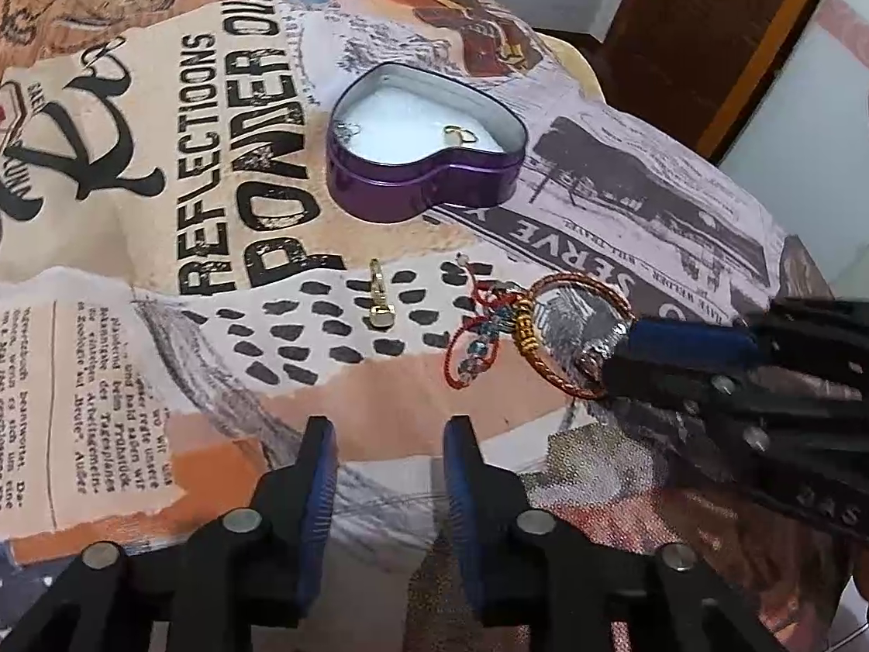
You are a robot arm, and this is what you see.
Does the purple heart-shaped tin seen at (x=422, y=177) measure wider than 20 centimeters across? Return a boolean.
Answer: False
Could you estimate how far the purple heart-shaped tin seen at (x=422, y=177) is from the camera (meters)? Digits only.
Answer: 0.209
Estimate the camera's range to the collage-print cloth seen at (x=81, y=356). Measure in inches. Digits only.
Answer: 4.9
